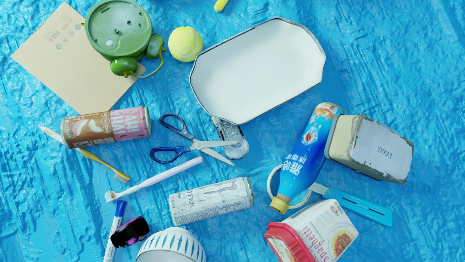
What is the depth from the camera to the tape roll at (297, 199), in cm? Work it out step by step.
Opposite edges: (269, 174), (302, 205)
Physical size across the view: about 8.7 cm
Size in the image = sqrt((302 - 269)^2 + (205 - 174)^2) = 45 px
Focal length: about 330 px
Distance = focal length * physical size / size in the image = 330 * 8.7 / 45 = 63.8 cm
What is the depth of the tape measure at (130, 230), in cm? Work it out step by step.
Opposite edges: (111, 242), (147, 223)
Physical size across the view: about 7.1 cm
Size in the image = sqrt((147 - 111)^2 + (242 - 223)^2) = 41 px
Distance = focal length * physical size / size in the image = 330 * 7.1 / 41 = 57.1 cm
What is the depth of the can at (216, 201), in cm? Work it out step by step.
Opposite edges: (170, 211), (252, 190)
Physical size across the view: about 15.2 cm
Size in the image = sqrt((252 - 170)^2 + (211 - 190)^2) = 85 px
Distance = focal length * physical size / size in the image = 330 * 15.2 / 85 = 59.0 cm
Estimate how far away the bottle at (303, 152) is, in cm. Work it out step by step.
Opposite edges: (337, 105), (277, 211)
Physical size across the view: about 22.1 cm
Size in the image = sqrt((337 - 277)^2 + (211 - 105)^2) = 122 px
Distance = focal length * physical size / size in the image = 330 * 22.1 / 122 = 59.8 cm
